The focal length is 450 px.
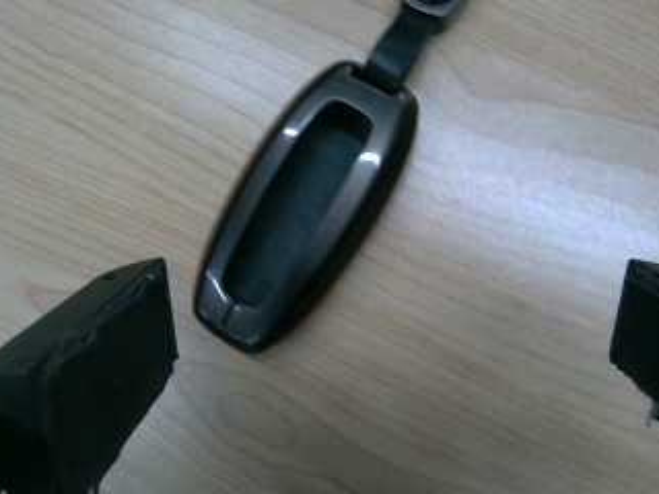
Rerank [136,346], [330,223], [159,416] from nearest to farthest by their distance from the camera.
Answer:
1. [136,346]
2. [330,223]
3. [159,416]

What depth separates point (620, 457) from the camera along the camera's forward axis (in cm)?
12.2

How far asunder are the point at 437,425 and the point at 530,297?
0.047 meters

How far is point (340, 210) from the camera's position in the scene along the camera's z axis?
0.122 m

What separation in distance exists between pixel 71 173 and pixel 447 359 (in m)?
0.139

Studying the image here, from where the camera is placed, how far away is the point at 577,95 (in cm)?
13.1

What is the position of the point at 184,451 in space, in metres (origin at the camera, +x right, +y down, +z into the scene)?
(-0.046, 0.065, 0.143)

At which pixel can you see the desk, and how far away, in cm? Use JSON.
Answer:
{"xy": [583, 155], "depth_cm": 12.9}

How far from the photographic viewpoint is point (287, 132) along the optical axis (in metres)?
0.126

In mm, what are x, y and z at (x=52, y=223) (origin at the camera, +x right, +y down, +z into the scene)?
(-94, -8, 157)

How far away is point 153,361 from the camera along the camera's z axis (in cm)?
8.0

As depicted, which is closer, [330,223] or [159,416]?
[330,223]

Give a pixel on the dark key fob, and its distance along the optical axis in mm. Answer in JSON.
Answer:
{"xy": [314, 200], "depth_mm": 129}

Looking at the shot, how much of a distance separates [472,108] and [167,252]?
0.108 m

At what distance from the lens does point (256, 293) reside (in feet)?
0.419

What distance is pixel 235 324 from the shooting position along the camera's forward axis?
0.127 metres

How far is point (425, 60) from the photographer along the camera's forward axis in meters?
0.140

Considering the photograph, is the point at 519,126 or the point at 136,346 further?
the point at 519,126

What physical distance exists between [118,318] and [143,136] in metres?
0.101
